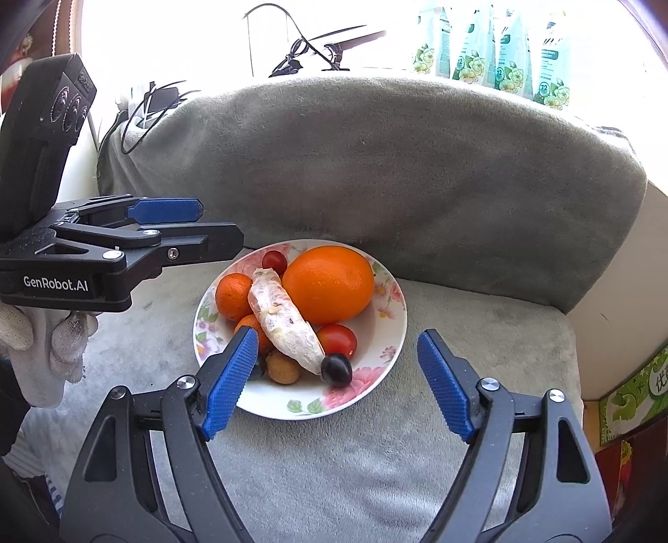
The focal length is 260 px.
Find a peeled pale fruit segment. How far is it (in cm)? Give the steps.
Location: (288, 321)
Edges: (267, 336), (300, 314)
Size in pixels = sqrt((300 - 267)^2 + (336 - 314)^2) = 40 px
Real size: about 2.8 cm
Distance = focal length * real size / size in pixels = 260 * 2.8 / 40 = 18.2 cm
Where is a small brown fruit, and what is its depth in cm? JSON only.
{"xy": [284, 367], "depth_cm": 16.8}
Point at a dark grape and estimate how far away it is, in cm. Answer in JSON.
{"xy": [335, 369], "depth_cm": 15.7}
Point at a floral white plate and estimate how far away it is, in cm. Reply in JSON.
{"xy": [388, 333], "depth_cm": 18.8}
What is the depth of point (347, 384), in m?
0.158
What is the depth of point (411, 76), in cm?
14.7
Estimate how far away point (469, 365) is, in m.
0.081
